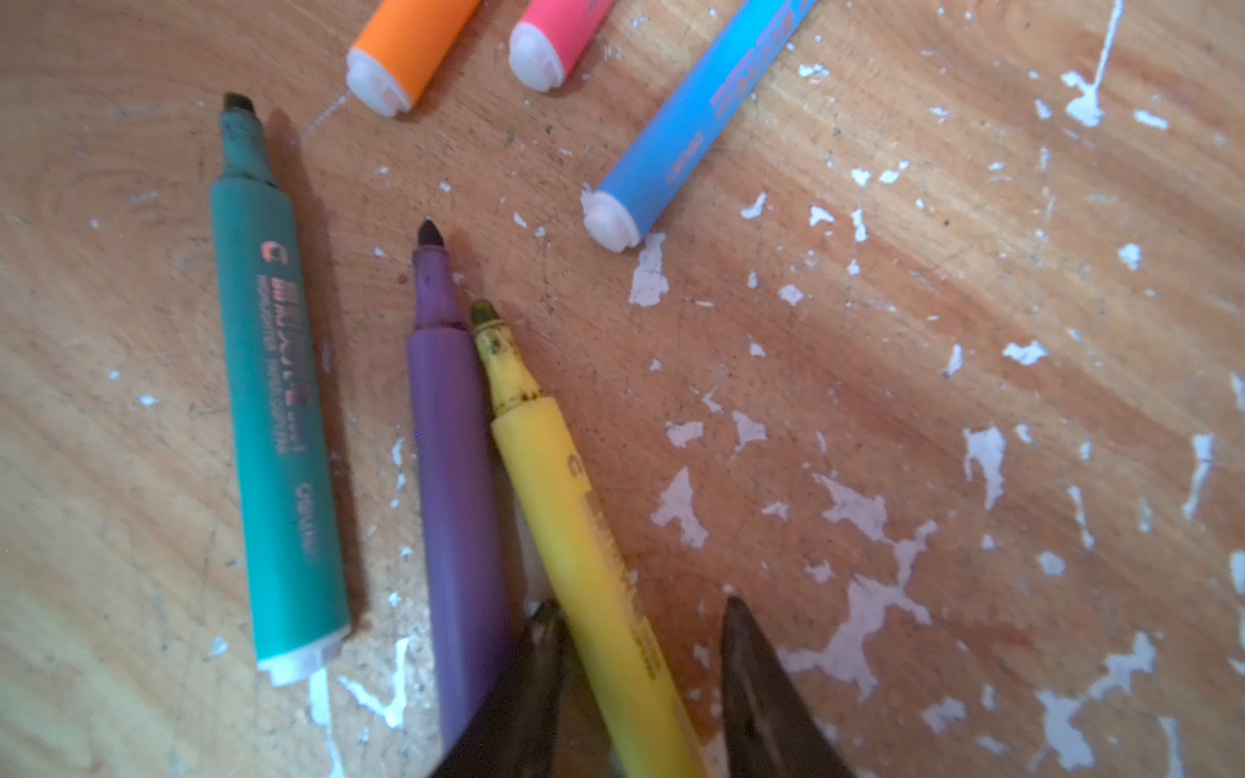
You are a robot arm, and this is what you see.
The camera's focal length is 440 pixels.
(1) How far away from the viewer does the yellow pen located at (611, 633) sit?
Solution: 0.088 m
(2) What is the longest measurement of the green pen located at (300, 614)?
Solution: 0.123 m
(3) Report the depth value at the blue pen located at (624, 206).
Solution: 0.101 m
